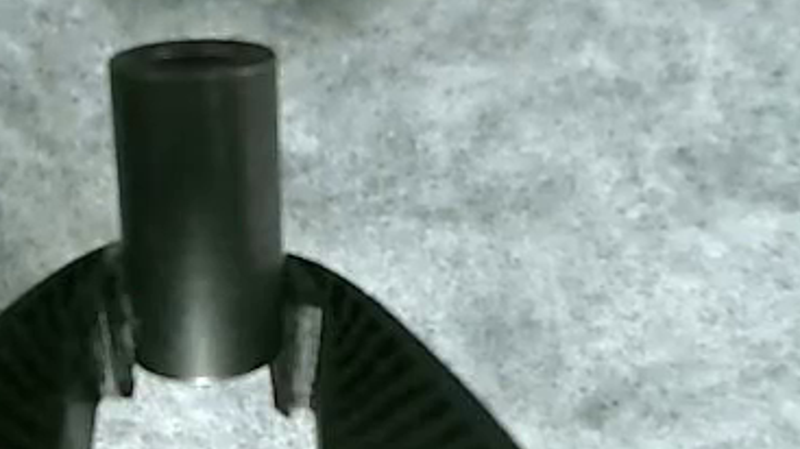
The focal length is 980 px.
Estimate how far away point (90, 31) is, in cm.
14.9
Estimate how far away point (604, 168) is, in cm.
15.9
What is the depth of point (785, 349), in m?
0.172
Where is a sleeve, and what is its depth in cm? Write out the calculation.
Pixel: (195, 195)
Edge pixels: (190, 40), (212, 377)
Apparent span = sqrt((212 - 190)^2 + (377 - 40)^2) = 338 px
Physical span ≈ 4.0 cm
Distance = focal length * physical span / apparent span = 980 * 4.0 / 338 = 11.6 cm
